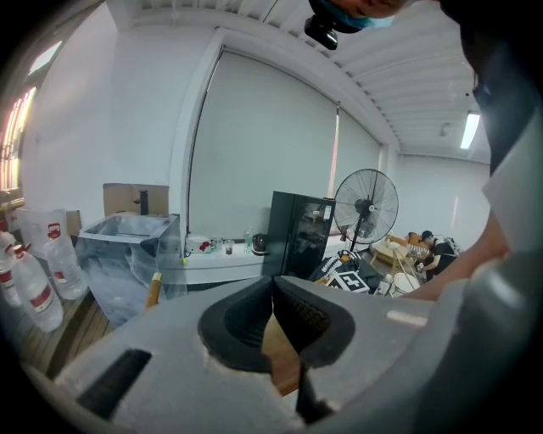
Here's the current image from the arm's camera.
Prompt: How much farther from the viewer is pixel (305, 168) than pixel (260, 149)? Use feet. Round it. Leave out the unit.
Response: 1

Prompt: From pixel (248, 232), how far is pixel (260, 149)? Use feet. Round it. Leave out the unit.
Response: 3

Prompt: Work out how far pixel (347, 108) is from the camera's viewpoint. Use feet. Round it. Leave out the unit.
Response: 5

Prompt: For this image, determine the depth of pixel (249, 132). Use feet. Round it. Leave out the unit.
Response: 4

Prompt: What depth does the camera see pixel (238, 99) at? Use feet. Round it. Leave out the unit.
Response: 3

